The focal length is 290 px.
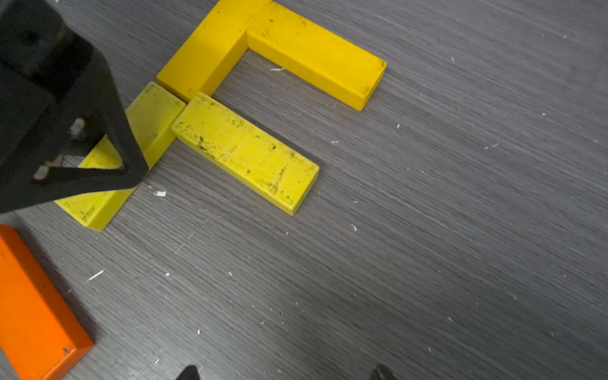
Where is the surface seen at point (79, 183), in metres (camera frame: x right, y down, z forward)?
(-0.104, -0.003, 0.128)

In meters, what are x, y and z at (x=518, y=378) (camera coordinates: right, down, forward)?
(0.110, 0.091, 0.144)

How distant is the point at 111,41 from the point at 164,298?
18.1 cm

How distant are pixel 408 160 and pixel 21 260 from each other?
9.06 inches

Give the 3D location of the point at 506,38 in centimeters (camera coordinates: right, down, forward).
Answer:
(14.2, -9.8, 21.5)

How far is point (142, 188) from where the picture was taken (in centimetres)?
17.7

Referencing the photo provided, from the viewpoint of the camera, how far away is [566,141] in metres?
0.189

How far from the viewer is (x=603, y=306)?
0.156 metres

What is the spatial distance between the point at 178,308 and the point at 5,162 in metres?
0.097

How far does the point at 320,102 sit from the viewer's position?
0.198 metres

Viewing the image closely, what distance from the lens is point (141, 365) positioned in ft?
0.472

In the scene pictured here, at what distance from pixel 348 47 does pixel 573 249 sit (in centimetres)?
17.3

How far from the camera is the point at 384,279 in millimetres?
159

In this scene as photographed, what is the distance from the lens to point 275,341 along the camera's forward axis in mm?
148

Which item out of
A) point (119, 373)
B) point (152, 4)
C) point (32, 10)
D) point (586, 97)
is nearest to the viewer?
point (32, 10)

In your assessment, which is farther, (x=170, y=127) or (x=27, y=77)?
(x=170, y=127)

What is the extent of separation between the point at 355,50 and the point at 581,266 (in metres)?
0.176

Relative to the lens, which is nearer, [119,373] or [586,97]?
[119,373]

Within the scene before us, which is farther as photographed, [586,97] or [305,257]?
[586,97]

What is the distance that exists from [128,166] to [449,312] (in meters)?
0.187

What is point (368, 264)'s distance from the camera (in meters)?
0.162

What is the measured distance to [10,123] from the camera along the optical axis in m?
0.090

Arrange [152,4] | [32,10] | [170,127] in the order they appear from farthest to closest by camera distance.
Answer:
[152,4], [170,127], [32,10]
